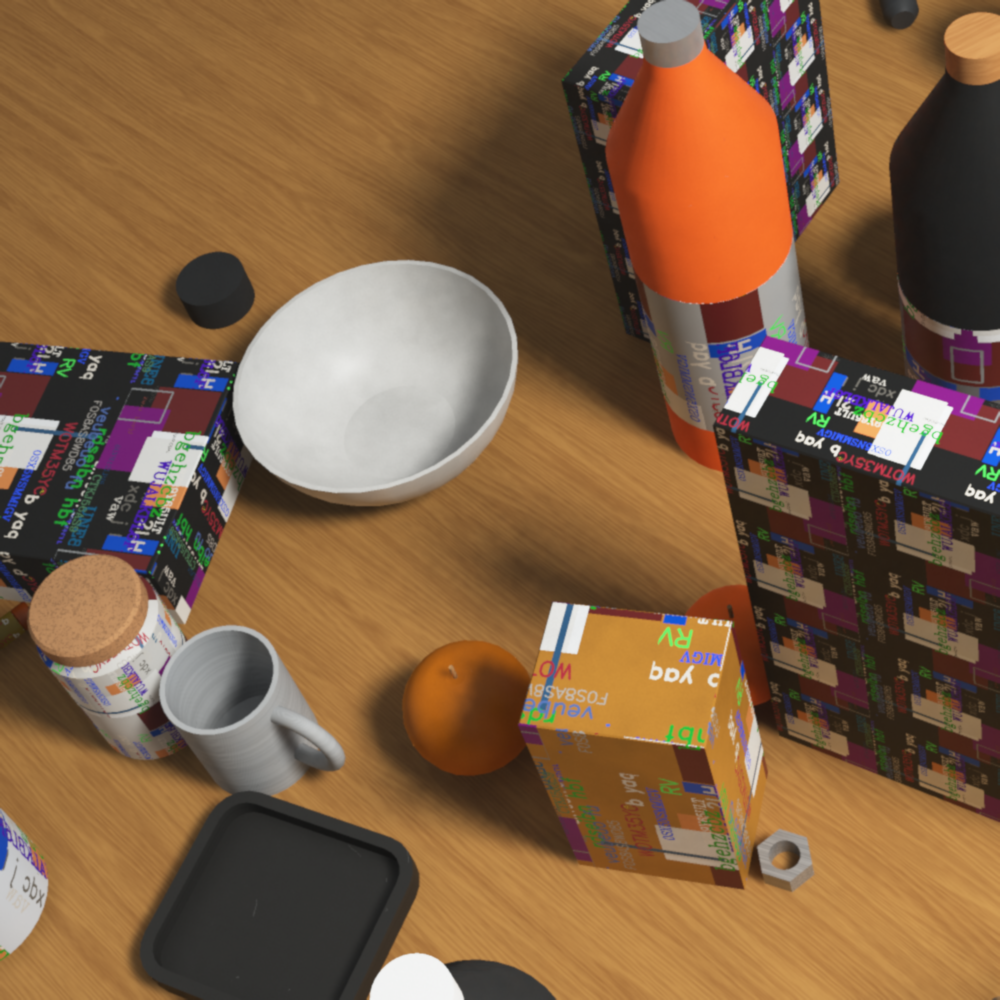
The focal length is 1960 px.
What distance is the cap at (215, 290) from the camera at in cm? 129.9cm
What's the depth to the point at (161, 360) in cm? 122.6cm
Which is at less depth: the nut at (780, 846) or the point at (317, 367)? The nut at (780, 846)
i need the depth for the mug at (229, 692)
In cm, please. 112.1cm
